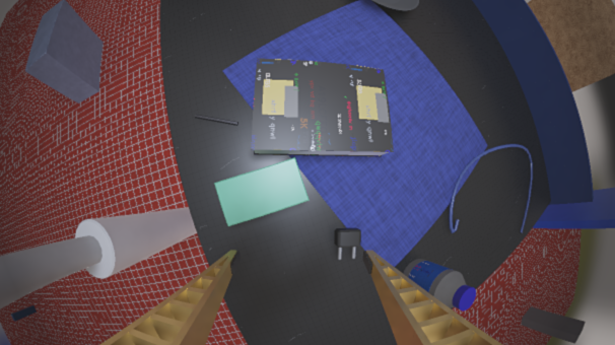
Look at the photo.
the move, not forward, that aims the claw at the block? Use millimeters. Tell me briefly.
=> Go 45 mm left and 8 mm up.
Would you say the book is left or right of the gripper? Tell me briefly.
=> From what I can see, right.
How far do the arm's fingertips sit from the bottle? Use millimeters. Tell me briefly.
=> It measures 207 mm.
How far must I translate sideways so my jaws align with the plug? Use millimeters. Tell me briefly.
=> I'd say 56 mm right.
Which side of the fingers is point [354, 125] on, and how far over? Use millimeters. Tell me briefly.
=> Probably 65 mm right.
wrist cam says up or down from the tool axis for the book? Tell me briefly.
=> In the picture, up.
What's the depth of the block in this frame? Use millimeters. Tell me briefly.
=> 253 mm, roughly.
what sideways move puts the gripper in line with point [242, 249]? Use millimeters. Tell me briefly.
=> Roughly 75 mm left.
